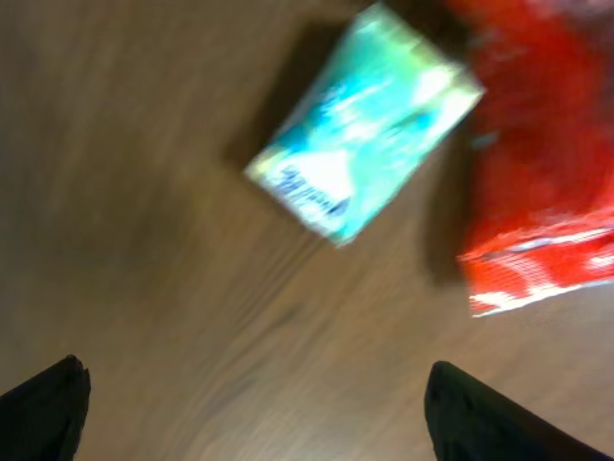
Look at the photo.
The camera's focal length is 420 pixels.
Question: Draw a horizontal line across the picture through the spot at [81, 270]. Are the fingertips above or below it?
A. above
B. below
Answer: B.

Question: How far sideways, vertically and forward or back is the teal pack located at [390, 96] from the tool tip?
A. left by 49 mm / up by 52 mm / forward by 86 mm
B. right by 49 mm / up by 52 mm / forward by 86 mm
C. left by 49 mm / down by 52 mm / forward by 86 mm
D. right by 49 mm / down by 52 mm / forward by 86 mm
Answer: B.

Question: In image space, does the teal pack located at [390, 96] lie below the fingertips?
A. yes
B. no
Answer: B.

